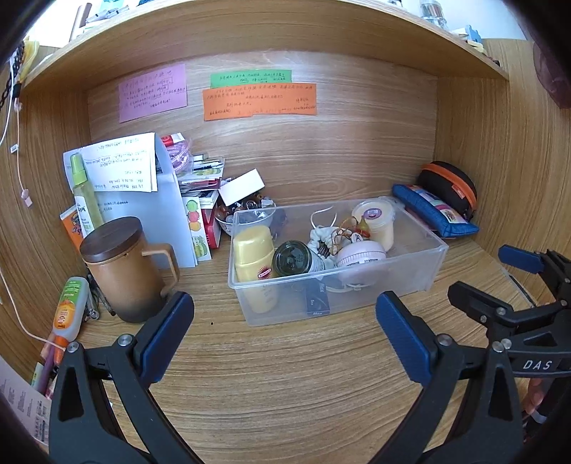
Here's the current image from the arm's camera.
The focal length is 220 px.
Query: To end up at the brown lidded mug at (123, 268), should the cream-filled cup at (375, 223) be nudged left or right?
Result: Left.
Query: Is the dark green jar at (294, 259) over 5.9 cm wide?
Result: No.
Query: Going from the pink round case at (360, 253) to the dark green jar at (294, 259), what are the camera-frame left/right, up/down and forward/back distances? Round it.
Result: Left 7 cm, down 0 cm and back 1 cm.
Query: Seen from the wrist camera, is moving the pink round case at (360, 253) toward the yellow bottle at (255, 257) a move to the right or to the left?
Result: Left.
